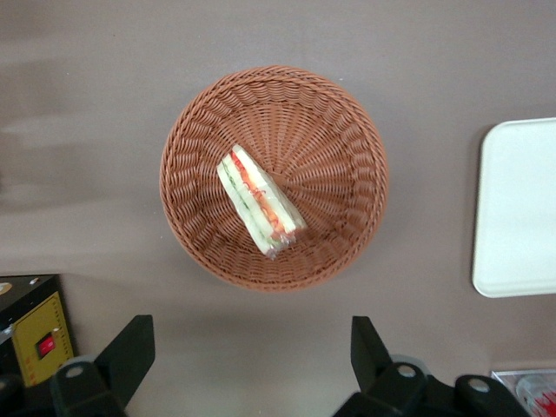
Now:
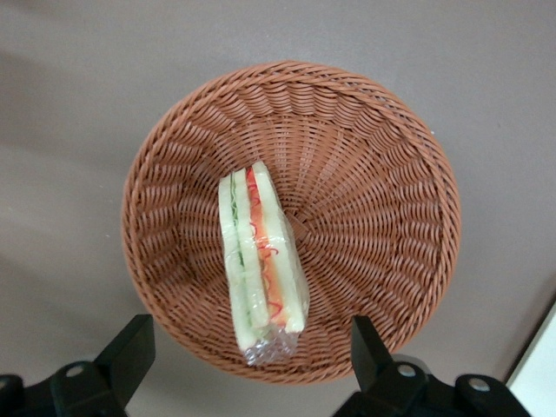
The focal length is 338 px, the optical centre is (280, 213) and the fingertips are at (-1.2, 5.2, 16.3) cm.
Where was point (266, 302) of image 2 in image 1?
[268, 221]
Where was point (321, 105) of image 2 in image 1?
[259, 93]
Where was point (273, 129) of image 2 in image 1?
[236, 121]
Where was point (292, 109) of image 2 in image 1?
[243, 104]
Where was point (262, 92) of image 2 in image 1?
[219, 101]
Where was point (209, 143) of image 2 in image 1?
[201, 147]
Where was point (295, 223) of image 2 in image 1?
[275, 175]
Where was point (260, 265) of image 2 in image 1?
[257, 203]
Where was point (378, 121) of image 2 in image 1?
[296, 87]
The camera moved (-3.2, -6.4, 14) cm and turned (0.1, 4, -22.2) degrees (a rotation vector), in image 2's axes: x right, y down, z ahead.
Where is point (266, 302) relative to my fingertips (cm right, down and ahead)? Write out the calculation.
In image 1: (268, 221)
Lens distortion: small
Corrected for the turn = (268, 221) rotated by (-0.1, -4, 22.2) degrees = (243, 212)
Disparity in y = 212 - 302 = -90 px
Pixels from centre = 212 - 213 = -1 px
Depth = (focal length * move down - pixels from centre * move ahead) / disparity = (338 * (-6.4) - (-1) * 14) / (-90) = (-2163.2 - (-14)) / (-90) = -2149.2 / (-90) = 23.9 cm
Right of the camera = (x - centre x) * depth / focal length = (266 - 280) * 23.9 / 338 = -1.0 cm
Down from the camera = (y - centre y) * depth / focal length = (302 - 213) * 23.9 / 338 = 6.3 cm
From the fingertips = (right, down, depth) - fingertips = (-1.0, 6.3, 23.9) - (-1.2, 5.2, 16.3) = (0.2, 1.1, 7.6) cm
Between the fingers? no
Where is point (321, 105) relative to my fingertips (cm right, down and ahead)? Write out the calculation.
In image 1: (259, 93)
Lens distortion: small
Corrected for the turn = (259, 93) rotated by (-0.1, -4, 22.2) degrees = (283, 90)
Disparity in x = 283 - 321 = -38 px
Pixels from centre = 283 - 280 = 3 px
Depth = (focal length * move right - pixels from centre * move ahead) / disparity = (338 * (-3.2) - 3 * 14) / (-38) = (-1081.6 - 42) / (-38) = -1123.6 / (-38) = 29.6 cm
Right of the camera = (x - centre x) * depth / focal length = (321 - 280) * 29.6 / 338 = 3.6 cm
Down from the camera = (y - centre y) * depth / focal length = (105 - 213) * 29.6 / 338 = -9.5 cm
From the fingertips = (right, down, depth) - fingertips = (3.6, -9.5, 29.6) - (-1.2, 5.2, 16.3) = (4.8, -14.7, 13.3) cm
Between the fingers? no
